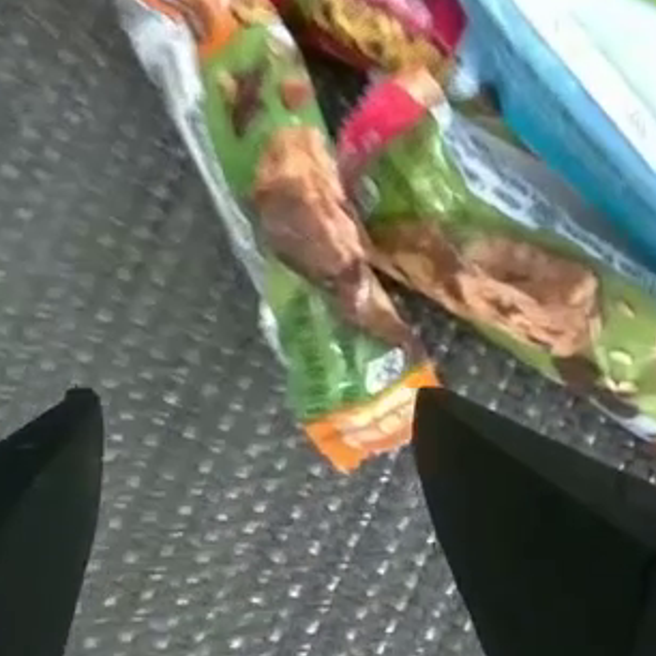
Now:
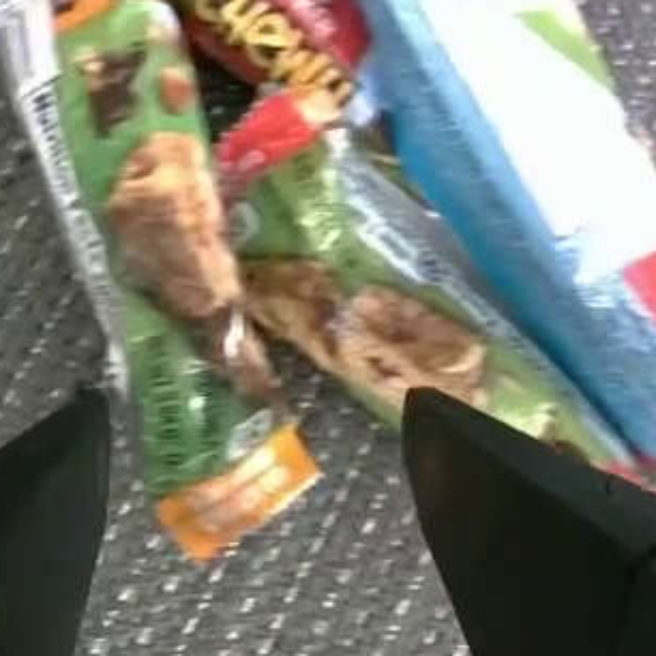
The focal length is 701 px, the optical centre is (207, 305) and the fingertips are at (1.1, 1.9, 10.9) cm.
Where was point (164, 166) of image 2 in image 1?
[290, 155]
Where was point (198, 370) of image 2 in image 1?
[332, 318]
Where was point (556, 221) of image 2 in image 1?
[652, 157]
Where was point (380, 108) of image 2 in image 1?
[482, 77]
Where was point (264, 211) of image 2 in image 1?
[384, 181]
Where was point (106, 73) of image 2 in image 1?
[238, 88]
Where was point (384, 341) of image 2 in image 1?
[500, 283]
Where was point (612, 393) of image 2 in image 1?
out of view
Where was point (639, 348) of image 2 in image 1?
out of view
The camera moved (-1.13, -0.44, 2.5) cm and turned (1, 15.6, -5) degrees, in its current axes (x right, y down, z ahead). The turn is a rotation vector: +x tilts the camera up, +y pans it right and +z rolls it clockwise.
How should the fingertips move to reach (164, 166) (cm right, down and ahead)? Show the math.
Match in image 1: (290, 155)
Lens distortion: small
With the camera's turn undone = (290, 155) rotated by (-1, -15.6, 5) degrees = (110, 167)
Disparity in x = 110 − 164 = -54 px
Pixels from centre = 110 − 207 = -97 px
Depth = (focal length × move right − pixels from centre × move ahead) / disparity = (701 × (-1.13) − (-97) × 2.5) / (-54) = (-792.13 − (-242.5)) / (-54) = -549.63 / (-54) = 10.2 cm
Right of the camera = (x − centre x) × depth / focal length = (164 − 207) × 10.2 / 701 = -0.6 cm
Down from the camera = (y − centre y) × depth / focal length = (166 − 305) × 10.2 / 701 = -2.0 cm
Offset = (right, down, depth) − fingertips = (-0.6, -2.0, 10.2) − (1.1, 1.9, 10.9) = (-1.7, -3.9, -0.7) cm
Between the fingers? no
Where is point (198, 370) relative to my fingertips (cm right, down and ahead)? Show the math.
Match in image 1: (332, 318)
Lens distortion: small
With the camera's turn undone = (332, 318) rotated by (-1, -15.6, 5) degrees = (138, 333)
Disparity in x = 138 − 198 = -60 px
Pixels from centre = 138 − 207 = -69 px
Depth = (focal length × move right − pixels from centre × move ahead) / disparity = (701 × (-1.13) − (-69) × 2.5) / (-60) = (-792.13 − (-172.5)) / (-60) = -619.63 / (-60) = 10.3 cm
Right of the camera = (x − centre x) × depth / focal length = (198 − 207) × 10.3 / 701 = -0.1 cm
Down from the camera = (y − centre y) × depth / focal length = (370 − 305) × 10.3 / 701 = 1.0 cm
Offset = (right, down, depth) − fingertips = (-0.1, 1.0, 10.3) − (1.1, 1.9, 10.9) = (-1.2, -0.9, -0.6) cm
Between the fingers? maybe
